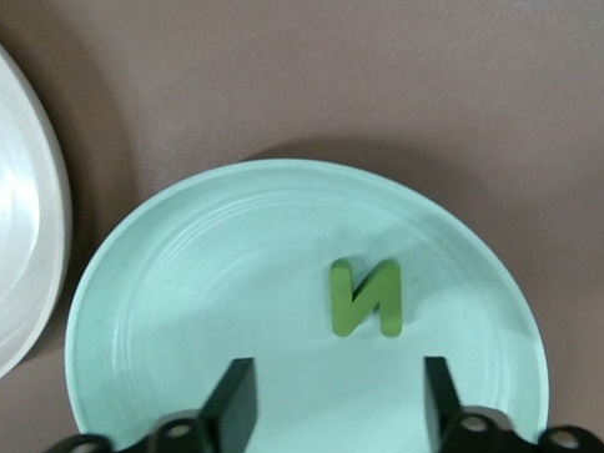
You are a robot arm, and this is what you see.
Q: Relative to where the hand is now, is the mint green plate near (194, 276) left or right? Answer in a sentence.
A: In the photo, the mint green plate near (194, 276) is found to the left of the gripper.
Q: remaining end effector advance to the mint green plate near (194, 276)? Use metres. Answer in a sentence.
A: The approach-axis offset between the TCP and the mint green plate near (194, 276) is 0.053 meters.
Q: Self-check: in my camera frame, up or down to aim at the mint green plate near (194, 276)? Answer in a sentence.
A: Judging by the wrist camera, the tool tip reaches alignment with the mint green plate near (194, 276) by moving up.
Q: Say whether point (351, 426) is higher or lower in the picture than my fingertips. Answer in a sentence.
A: In the picture, point (351, 426) appears lower than the fingertips.
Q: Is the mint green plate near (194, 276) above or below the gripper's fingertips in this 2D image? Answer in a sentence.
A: The mint green plate near (194, 276) appears above the gripper's fingertips in the 2D image.
